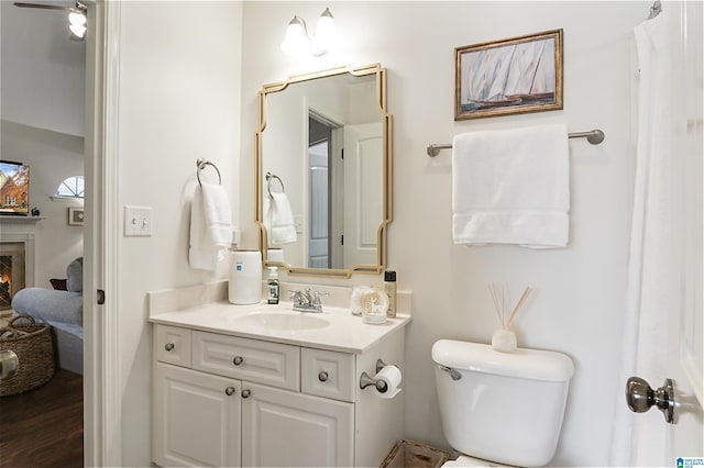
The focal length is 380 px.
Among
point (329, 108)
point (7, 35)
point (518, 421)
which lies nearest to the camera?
point (518, 421)

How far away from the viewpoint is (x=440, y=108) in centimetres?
153

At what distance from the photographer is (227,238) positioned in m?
1.68

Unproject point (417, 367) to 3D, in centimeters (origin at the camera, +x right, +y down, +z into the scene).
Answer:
(27, 55, 155)

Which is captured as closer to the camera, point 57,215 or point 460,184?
point 460,184

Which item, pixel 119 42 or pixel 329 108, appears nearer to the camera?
pixel 119 42

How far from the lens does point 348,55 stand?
171cm

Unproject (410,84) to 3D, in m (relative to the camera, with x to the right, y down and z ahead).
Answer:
(0.25, -0.63, 1.58)

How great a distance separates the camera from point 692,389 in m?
0.49

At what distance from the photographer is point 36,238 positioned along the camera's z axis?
169 inches

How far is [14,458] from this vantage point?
173 centimetres

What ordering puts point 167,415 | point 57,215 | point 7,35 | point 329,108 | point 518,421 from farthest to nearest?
point 57,215 → point 7,35 → point 329,108 → point 167,415 → point 518,421

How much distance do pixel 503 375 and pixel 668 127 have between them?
82cm

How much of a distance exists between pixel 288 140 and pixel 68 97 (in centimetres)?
361

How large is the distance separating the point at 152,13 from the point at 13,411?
2.33m

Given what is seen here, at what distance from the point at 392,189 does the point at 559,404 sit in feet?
3.20

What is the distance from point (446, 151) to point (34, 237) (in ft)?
16.0

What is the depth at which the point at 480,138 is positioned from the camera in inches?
53.5

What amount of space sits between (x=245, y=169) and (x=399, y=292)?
1026 millimetres

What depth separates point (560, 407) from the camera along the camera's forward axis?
3.94 feet

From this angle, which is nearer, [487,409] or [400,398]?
[487,409]

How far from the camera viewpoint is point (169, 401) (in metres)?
1.44

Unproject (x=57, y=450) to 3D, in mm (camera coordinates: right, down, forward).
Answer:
(-1421, 1049, 1812)
